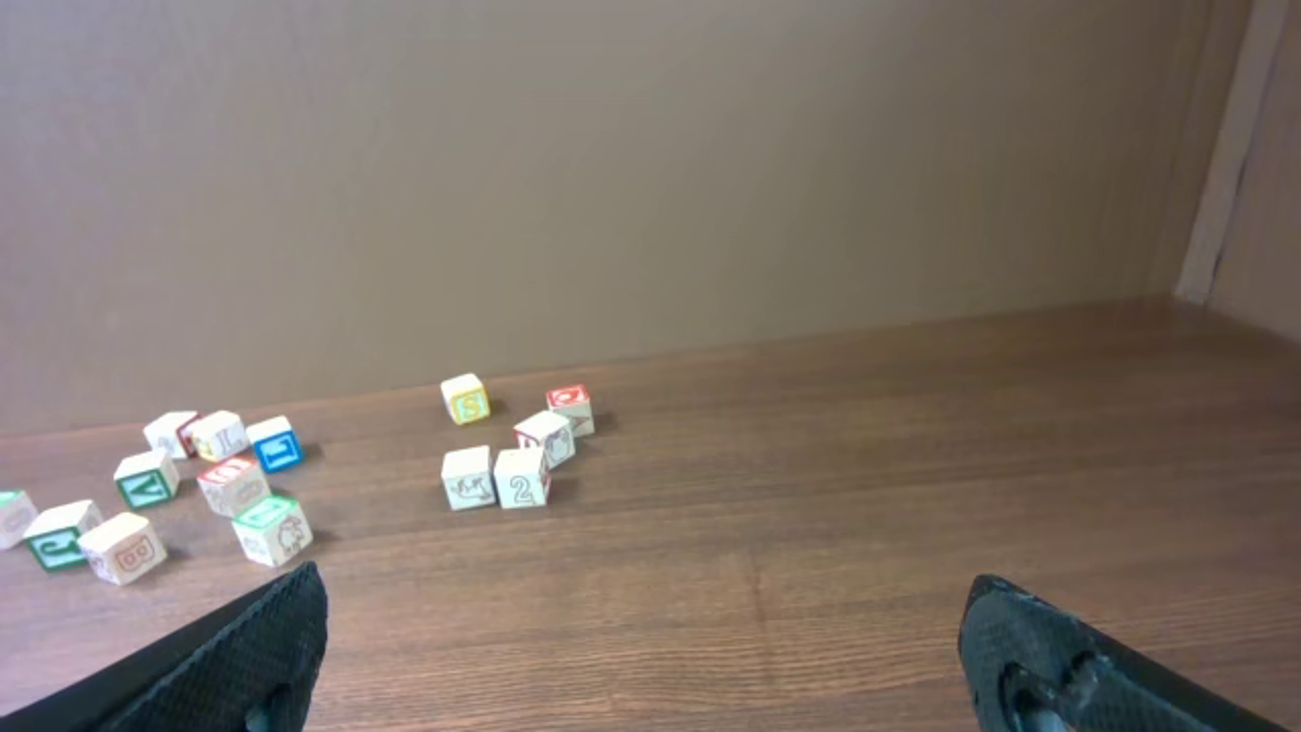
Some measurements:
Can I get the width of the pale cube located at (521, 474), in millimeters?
35 mm
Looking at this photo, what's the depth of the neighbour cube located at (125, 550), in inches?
16.2 in
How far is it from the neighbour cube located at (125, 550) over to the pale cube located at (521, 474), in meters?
0.252 m
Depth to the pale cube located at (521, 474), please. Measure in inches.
17.1 in
